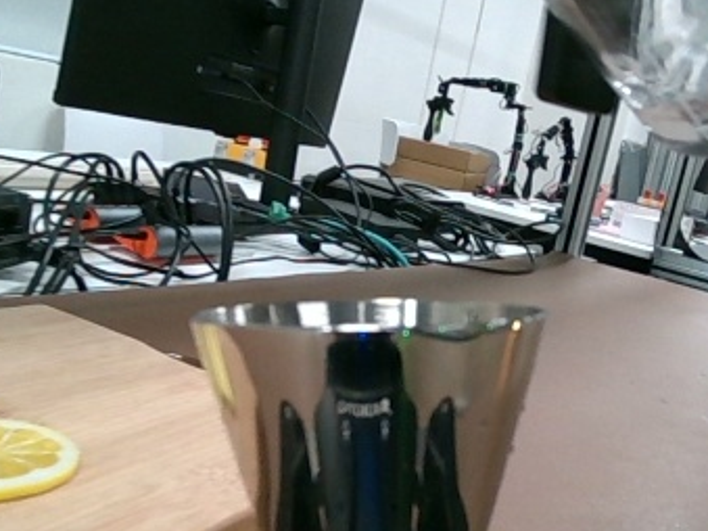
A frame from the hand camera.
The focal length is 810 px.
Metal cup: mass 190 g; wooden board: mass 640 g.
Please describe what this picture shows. The picture shows a shiny metal cup in front of a brown surface, with a lemon slice on a wooden board to the left and a monitor, tangled black cables and black robotic arms in the background.
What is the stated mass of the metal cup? 190 g
how far between pixel (646,306) and the shiny metal cone cup located at (364,398)
Measure in mm. Estimated: 994 mm.
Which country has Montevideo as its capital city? Uruguay
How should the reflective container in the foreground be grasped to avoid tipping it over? Gently, by its sides, keeping it upright
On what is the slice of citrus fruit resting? The slice of citrus fruit is resting on a light wooden board.
what depth is pixel (310,383) at
Measure in mm. Pixel (310,383) sits about 96 mm away.
